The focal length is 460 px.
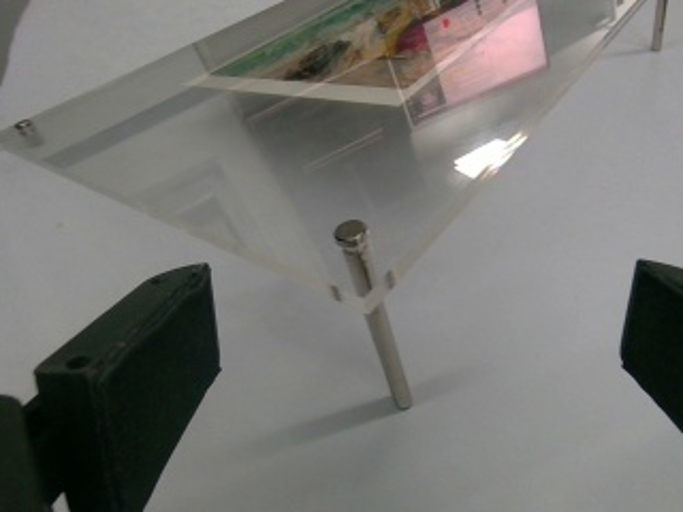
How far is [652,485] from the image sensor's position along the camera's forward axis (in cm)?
12.7

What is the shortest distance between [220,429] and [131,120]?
0.194 meters

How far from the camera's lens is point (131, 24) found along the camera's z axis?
35.7 centimetres

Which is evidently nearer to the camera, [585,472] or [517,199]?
[585,472]

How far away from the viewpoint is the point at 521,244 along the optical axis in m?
0.192

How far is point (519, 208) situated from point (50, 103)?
279 millimetres

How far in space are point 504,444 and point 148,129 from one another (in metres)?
0.235

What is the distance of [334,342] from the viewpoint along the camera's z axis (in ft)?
0.548

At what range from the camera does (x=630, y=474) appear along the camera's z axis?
130mm

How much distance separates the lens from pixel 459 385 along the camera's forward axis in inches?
6.01

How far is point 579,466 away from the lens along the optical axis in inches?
5.21

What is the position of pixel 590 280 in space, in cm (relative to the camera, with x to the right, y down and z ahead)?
(9.9, 1.0, 17.7)

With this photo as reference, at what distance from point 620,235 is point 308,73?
7.91 inches

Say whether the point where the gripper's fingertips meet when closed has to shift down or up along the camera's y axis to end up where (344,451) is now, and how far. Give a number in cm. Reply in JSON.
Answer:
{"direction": "down", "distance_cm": 5.2}

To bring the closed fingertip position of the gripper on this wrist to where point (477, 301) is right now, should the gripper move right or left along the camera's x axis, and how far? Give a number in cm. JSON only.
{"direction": "right", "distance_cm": 3.5}

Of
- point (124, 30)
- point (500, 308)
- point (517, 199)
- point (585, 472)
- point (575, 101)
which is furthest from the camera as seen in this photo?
point (124, 30)

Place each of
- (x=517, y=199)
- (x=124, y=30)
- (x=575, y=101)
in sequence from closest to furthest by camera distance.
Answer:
(x=517, y=199)
(x=575, y=101)
(x=124, y=30)

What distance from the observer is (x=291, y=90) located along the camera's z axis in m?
0.278

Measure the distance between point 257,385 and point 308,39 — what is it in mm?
254

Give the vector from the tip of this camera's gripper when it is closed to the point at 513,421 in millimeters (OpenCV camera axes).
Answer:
(37, 45, 31)

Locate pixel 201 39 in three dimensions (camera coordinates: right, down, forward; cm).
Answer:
(-9.8, -15.3, 33.2)

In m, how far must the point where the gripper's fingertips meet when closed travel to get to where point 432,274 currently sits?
0.075

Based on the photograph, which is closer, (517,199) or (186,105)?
(517,199)

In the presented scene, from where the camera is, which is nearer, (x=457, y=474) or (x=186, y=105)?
(x=457, y=474)

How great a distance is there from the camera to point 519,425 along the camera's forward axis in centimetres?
14.2

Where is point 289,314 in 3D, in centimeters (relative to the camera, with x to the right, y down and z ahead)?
(-1.9, 2.2, 17.6)

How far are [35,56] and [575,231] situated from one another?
1.192 ft
